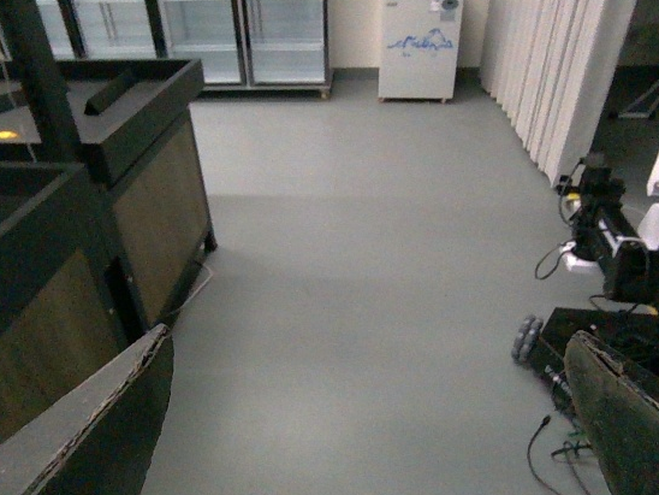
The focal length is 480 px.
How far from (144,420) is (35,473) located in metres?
0.025

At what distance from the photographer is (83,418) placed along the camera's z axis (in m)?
0.072

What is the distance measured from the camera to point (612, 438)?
86mm

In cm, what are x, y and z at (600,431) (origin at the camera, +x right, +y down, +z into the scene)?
(5.0, 3.4, 8.9)

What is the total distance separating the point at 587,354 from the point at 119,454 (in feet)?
0.287

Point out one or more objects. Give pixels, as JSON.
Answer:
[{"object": "dark tabletop", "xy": [126, 124]}, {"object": "grey floor", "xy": [352, 255]}]

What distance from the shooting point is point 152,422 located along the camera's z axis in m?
0.090

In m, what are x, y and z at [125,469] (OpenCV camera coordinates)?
(-0.035, 0.038, 0.082)

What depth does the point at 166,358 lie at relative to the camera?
0.316 ft

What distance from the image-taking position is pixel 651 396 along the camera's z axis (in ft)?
0.256

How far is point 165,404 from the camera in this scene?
0.096m

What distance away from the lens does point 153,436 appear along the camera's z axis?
9.1cm

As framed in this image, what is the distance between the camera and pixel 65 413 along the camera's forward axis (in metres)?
0.073
